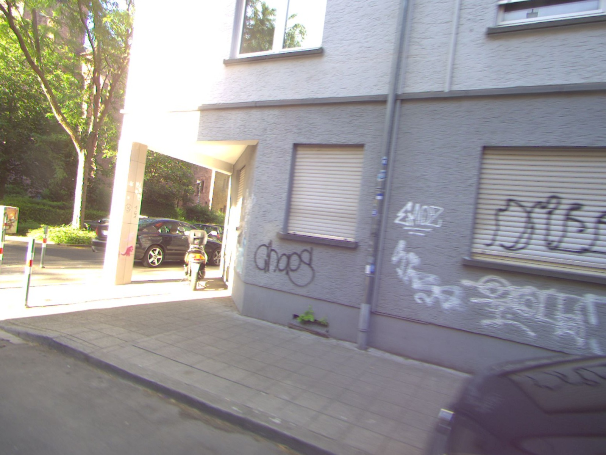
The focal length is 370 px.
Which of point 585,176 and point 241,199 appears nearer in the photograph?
point 585,176

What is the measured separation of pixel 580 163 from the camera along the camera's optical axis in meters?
4.19

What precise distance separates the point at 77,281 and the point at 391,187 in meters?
6.63

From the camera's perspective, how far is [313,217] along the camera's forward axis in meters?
5.69

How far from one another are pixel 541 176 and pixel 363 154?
2.26m

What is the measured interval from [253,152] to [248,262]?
1938 mm

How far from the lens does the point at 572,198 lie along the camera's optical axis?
4185 millimetres

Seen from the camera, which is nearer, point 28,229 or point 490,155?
point 490,155

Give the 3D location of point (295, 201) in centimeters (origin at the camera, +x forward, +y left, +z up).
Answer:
(587, 12, 39)

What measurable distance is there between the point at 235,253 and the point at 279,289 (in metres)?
2.13

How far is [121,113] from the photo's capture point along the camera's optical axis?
7811 millimetres

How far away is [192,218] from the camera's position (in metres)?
34.3

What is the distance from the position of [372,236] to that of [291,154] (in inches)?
73.0

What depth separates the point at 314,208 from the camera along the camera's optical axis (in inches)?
224

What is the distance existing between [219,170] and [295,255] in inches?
204

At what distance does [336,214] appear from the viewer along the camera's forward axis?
5.52 metres

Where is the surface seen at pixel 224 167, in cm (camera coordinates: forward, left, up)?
(1019, 210, 155)

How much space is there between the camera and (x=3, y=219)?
50.4 feet

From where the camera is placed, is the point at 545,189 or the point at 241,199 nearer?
the point at 545,189

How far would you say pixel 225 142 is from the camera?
6.64m

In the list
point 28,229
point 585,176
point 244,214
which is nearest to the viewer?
point 585,176

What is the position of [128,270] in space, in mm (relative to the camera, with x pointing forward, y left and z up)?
(7832, 3591, -853)

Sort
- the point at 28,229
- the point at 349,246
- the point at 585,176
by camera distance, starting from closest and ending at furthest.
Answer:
1. the point at 585,176
2. the point at 349,246
3. the point at 28,229
